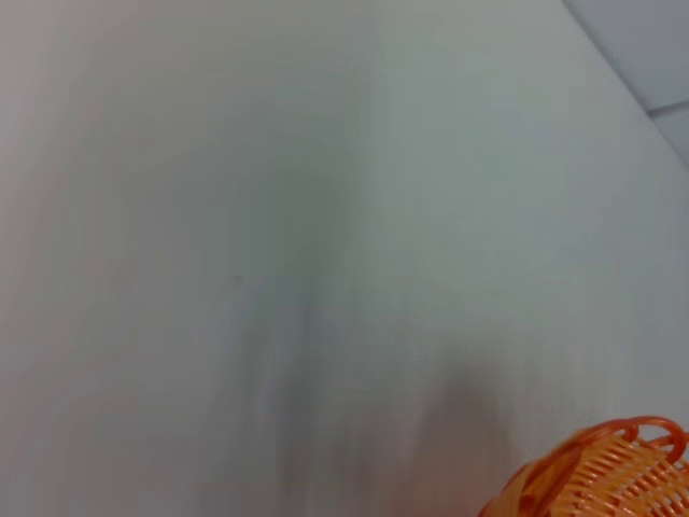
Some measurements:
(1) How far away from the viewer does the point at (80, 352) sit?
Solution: 0.14 meters
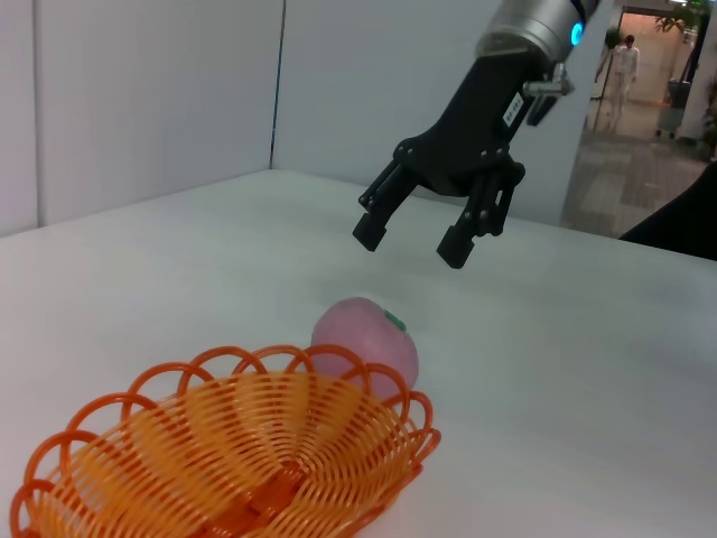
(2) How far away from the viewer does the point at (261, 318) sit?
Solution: 0.45 meters
